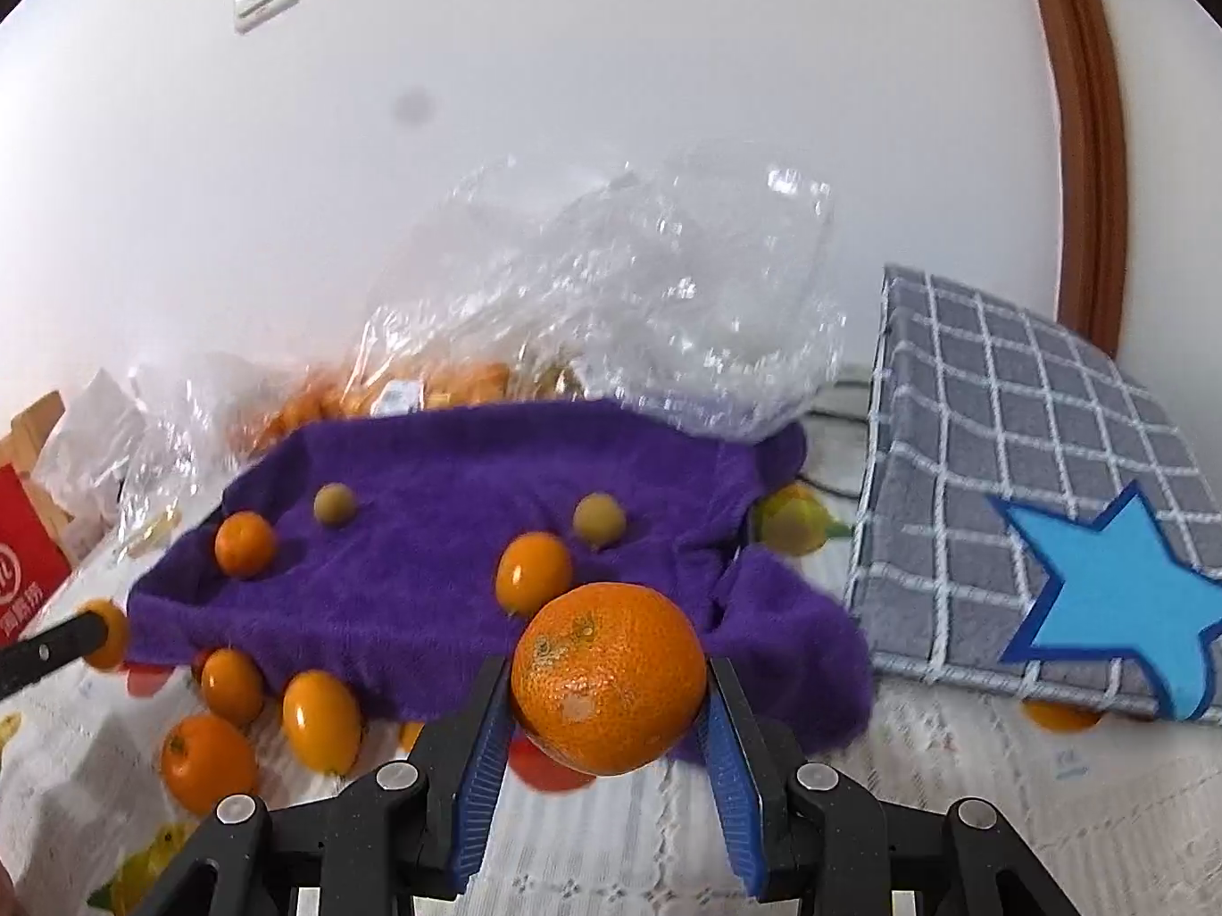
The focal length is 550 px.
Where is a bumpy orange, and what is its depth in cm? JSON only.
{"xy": [608, 677], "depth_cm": 9.9}
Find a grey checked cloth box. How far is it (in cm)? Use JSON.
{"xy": [1043, 496], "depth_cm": 21.8}
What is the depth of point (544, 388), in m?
0.382
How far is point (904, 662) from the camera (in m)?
0.171
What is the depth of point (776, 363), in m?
0.306
